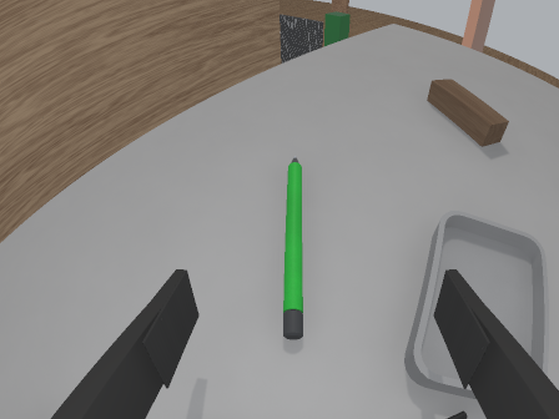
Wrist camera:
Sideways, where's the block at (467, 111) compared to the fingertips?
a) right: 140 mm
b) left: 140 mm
a) right: 140 mm
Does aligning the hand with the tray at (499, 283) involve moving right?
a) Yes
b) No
a) Yes
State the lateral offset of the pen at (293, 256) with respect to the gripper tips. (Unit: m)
left: 0.012 m
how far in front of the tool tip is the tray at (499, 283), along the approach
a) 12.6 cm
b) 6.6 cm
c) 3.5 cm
c) 3.5 cm
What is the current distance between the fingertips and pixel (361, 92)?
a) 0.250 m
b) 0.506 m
a) 0.250 m
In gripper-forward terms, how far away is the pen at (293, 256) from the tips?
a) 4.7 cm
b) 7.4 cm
a) 4.7 cm
